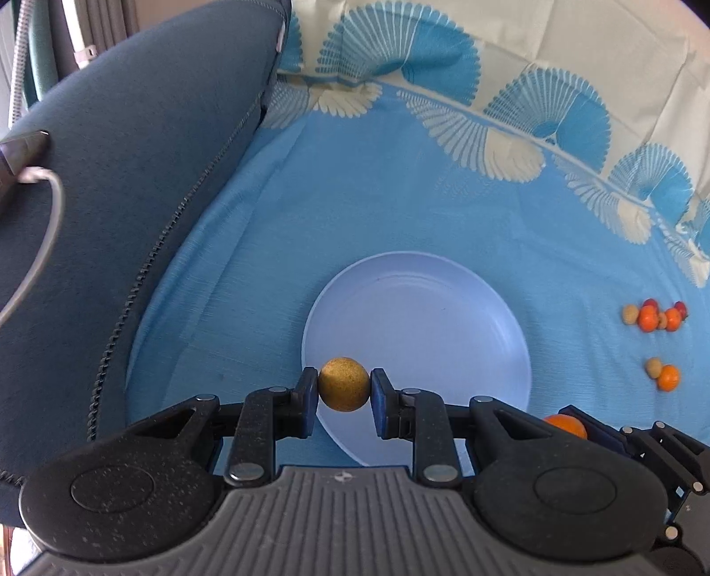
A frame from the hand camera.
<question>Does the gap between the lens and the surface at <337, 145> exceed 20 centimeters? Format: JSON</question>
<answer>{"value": true}</answer>
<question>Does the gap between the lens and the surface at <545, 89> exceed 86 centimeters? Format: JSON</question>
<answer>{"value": false}</answer>
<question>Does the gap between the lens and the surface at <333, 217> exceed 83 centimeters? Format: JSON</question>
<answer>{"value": false}</answer>
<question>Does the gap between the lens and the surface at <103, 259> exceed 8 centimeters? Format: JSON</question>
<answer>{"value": true}</answer>
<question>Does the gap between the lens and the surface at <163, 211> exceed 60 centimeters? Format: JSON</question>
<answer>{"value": false}</answer>
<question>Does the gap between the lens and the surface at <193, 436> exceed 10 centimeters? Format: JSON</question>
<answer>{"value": false}</answer>
